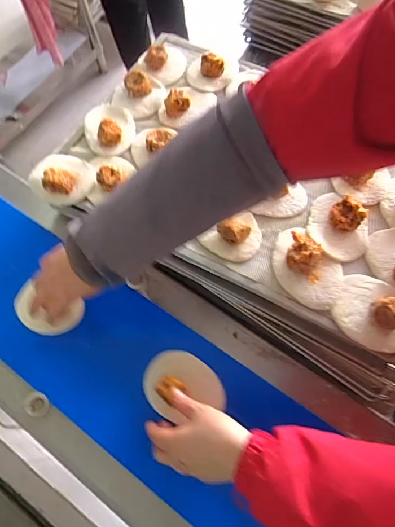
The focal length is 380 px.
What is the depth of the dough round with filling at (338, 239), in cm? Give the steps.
Edge pixels: (335, 193), (335, 260)
Real size ≈ 9.3 cm
Size in pixels = 260 - 193 = 67 px
Distance from the camera = focal length × real size / size in pixels = 380 × 9.3 / 67 = 52.7 cm
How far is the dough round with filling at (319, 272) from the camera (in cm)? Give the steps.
Edge pixels: (276, 242), (335, 299)
Real size ≈ 11.0 cm
Size in pixels = √((335 - 276)² + (299 - 242)²) = 82 px
Distance from the camera = focal length × real size / size in pixels = 380 × 11.0 / 82 = 51.0 cm
